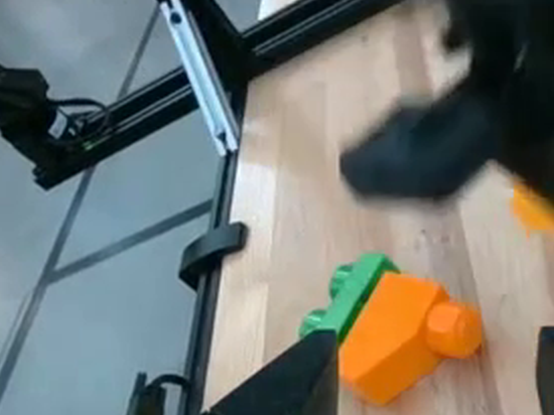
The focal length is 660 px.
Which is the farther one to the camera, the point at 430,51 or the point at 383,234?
the point at 430,51

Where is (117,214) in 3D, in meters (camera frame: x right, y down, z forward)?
(-0.589, 0.030, 2.571)

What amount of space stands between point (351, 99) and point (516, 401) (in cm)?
31.9

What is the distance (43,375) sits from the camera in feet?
6.93

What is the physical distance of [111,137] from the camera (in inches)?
29.41

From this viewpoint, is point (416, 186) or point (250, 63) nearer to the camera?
point (416, 186)

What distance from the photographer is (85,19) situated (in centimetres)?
435.6

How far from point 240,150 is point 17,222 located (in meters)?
2.73

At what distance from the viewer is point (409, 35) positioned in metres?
0.56

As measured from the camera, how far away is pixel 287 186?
51.6 centimetres

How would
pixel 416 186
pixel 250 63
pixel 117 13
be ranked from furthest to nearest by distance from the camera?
1. pixel 117 13
2. pixel 250 63
3. pixel 416 186

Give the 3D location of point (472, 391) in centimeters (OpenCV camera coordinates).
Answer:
(9.5, 9.0, 30.2)

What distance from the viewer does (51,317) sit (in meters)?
2.35

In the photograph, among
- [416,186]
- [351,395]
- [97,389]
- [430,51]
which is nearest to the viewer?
[416,186]

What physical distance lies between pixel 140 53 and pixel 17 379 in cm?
182.5

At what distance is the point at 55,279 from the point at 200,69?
2.07 metres

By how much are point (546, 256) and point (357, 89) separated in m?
0.26

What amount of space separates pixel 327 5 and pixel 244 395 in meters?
0.63

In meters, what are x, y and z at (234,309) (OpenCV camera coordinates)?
(-0.027, 0.070, 0.452)

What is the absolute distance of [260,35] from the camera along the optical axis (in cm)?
69.3

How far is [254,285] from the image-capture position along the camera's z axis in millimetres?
457

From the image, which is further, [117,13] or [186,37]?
[117,13]

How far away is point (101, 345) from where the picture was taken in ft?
6.72
